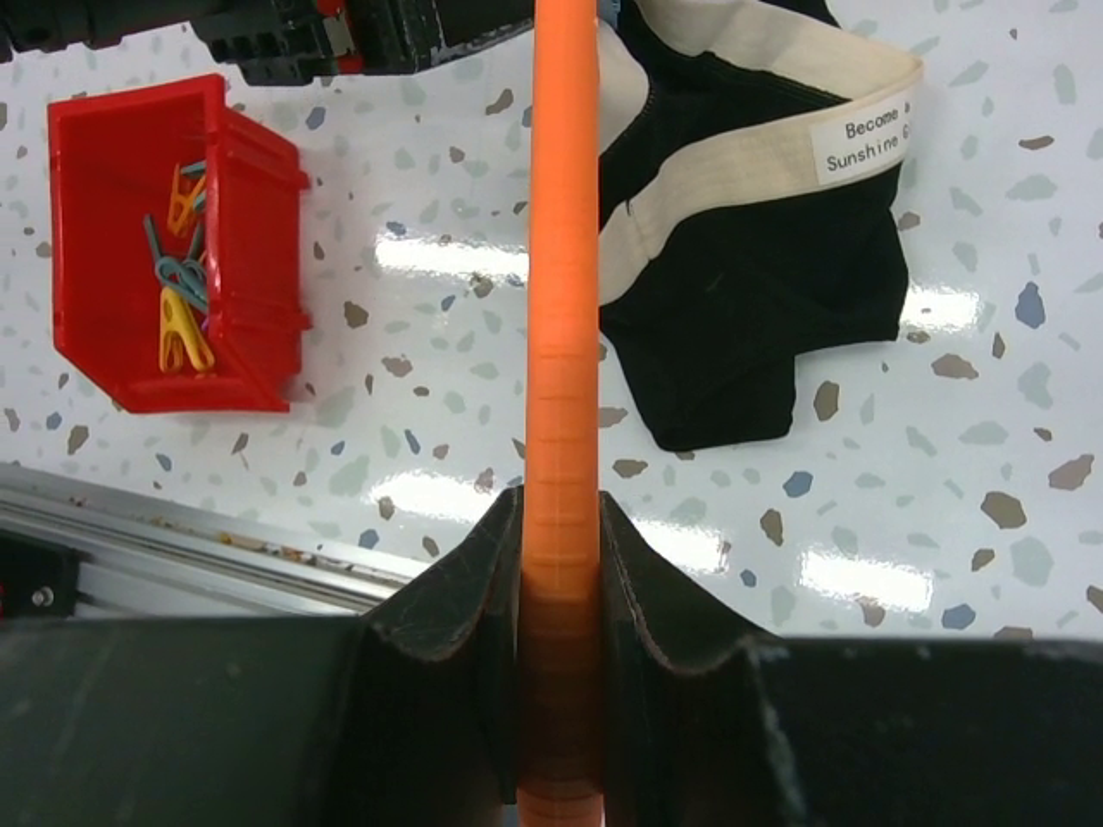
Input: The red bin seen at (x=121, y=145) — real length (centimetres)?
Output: 18.7 cm.
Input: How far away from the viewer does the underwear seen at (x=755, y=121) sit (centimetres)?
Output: 33.3 cm.
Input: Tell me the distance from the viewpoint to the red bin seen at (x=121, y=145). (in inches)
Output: 15.8 in.
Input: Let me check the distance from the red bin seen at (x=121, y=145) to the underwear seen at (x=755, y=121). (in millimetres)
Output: 367 mm.
